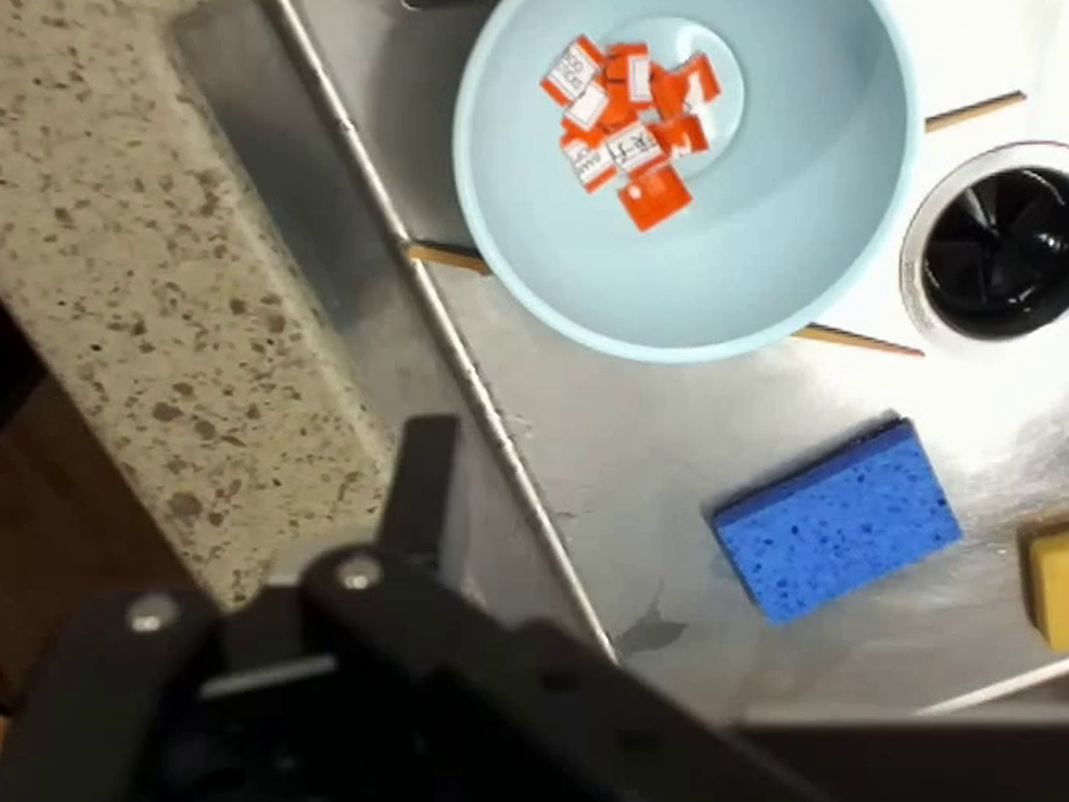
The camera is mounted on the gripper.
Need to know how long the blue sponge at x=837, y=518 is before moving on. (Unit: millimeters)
Estimated 116mm.
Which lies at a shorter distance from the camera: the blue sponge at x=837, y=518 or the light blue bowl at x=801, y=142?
That would be the light blue bowl.
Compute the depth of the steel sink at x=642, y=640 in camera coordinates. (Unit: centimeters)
It's roughly 65.0cm from the lens.
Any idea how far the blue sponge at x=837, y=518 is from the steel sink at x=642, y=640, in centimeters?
Estimated: 13.0cm.
